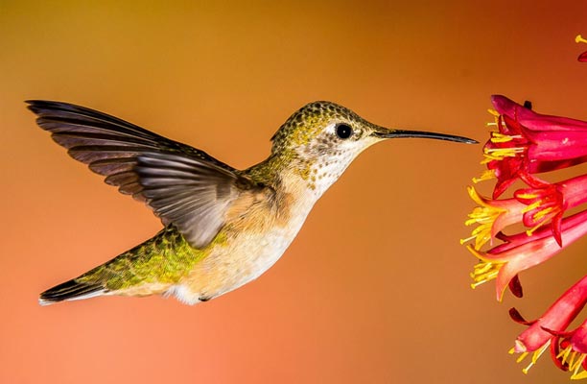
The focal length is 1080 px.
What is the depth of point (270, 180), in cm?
19.4
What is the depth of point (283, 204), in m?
0.190
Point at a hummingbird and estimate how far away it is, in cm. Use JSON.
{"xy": [206, 196], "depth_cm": 18.8}
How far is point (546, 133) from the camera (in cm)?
16.0
